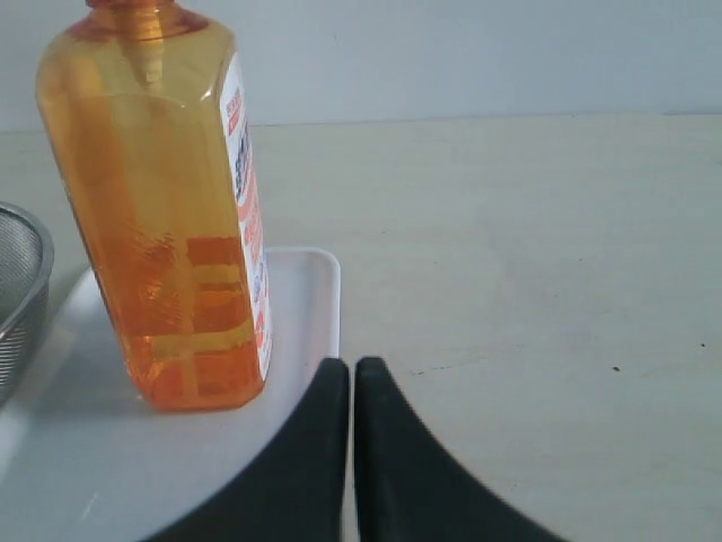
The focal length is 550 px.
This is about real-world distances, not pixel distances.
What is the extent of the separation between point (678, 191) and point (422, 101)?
0.942ft

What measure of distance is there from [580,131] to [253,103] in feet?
1.24

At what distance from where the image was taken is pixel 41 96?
0.22m

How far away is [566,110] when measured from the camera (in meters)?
0.67

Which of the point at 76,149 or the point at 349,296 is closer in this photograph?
the point at 76,149

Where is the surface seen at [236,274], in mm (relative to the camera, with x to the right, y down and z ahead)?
(-60, 12, 271)

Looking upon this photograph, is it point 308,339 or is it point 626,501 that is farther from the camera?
point 308,339

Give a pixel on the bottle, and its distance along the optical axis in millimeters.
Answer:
[158,216], 244 millimeters

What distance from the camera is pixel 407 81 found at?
641mm

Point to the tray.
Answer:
(306, 304)

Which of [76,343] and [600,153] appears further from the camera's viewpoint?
[600,153]

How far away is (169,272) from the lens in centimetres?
26.2

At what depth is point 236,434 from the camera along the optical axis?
312 millimetres

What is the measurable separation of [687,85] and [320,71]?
0.42m

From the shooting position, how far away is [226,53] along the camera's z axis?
0.24 meters

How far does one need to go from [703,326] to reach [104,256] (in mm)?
366

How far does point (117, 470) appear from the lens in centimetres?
29.6

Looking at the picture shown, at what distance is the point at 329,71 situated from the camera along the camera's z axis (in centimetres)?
63.1

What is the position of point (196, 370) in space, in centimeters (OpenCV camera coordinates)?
(-8.8, 6.5, 30.2)
